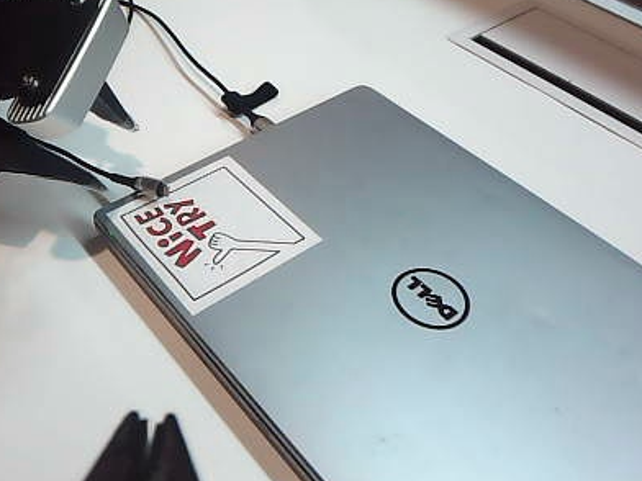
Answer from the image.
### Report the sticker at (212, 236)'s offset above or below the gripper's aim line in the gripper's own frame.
179 mm down

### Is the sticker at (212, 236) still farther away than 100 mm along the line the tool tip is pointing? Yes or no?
yes

